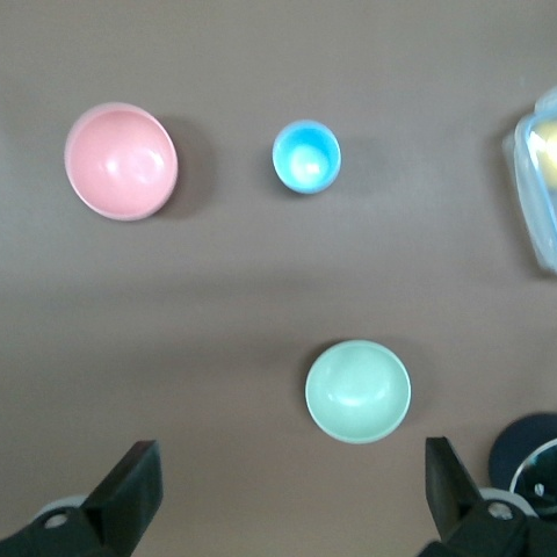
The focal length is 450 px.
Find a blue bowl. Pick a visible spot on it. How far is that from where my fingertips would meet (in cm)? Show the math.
Where the fingertips would meet: at (294, 443), depth ≈ 16.4 cm
Blue bowl: at (306, 157), depth ≈ 57.4 cm
Ahead = object depth - fingertip depth = 57.4 - 16.4 = 41.0 cm
Right of the fingertips ≈ -1.1 cm
Down from the fingertips ≈ -21.7 cm
Distance = sqrt(ahead^2 + right^2 + down^2) = sqrt(41.0^2 + (-1.1)^2 + (-21.7)^2) = 46.4 cm
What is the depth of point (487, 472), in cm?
64.1
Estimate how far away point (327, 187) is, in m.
0.590
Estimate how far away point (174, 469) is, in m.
0.647
